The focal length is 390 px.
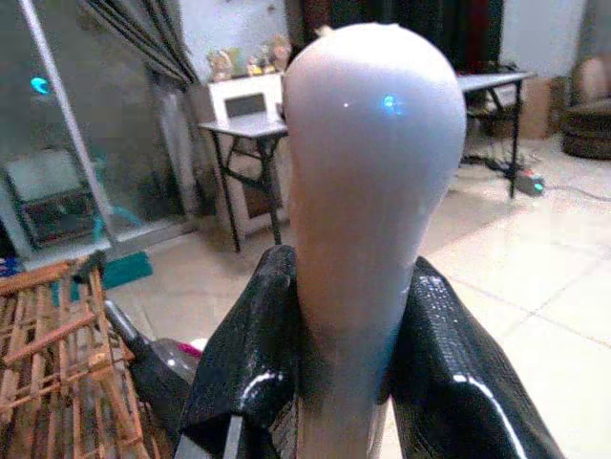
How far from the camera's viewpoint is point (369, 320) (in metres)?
0.063

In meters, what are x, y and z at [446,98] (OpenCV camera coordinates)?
(0.022, -0.021, 0.062)

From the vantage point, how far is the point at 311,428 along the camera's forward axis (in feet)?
0.274

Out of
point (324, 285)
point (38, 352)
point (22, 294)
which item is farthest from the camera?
point (22, 294)

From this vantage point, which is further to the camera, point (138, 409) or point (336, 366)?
point (138, 409)

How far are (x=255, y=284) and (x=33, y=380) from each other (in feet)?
2.459

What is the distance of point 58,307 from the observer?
2.837 feet

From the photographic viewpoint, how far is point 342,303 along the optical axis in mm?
62

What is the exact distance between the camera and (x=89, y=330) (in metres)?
0.748

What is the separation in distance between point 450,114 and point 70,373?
0.797 m

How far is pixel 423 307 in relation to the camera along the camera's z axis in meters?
0.069

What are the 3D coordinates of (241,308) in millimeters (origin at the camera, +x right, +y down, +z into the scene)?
(-12, 14, 68)

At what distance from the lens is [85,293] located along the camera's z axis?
35.91 inches

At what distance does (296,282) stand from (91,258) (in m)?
1.119

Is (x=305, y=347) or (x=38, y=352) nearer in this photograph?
(x=305, y=347)

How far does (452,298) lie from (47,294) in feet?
3.491

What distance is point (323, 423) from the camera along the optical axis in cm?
8.1
